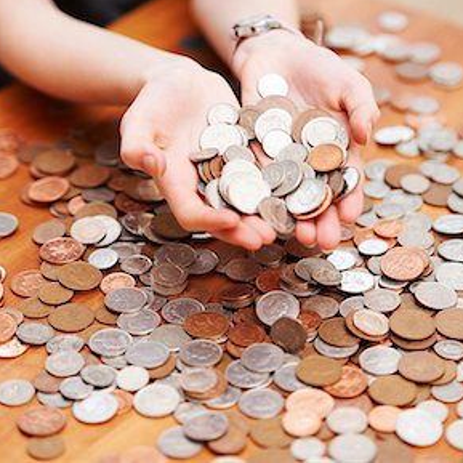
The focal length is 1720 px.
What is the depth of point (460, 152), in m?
1.114
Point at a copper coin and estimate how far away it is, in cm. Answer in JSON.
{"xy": [412, 324], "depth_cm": 96.9}
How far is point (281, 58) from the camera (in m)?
1.089
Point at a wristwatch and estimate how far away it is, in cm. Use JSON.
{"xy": [257, 28], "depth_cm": 112.2}
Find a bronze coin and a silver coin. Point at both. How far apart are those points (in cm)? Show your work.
Bronze coin: pixel (319, 370), depth: about 94.4 cm
Silver coin: pixel (418, 428), depth: about 91.5 cm
Difference in the image plane: about 5.8 cm
Depth difference = 94.4 - 91.5 = 2.9 cm
Distance = sqrt(difference in the image plane^2 + depth difference^2) = sqrt(5.8^2 + 2.9^2) = 6.5 cm
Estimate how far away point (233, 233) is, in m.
0.968
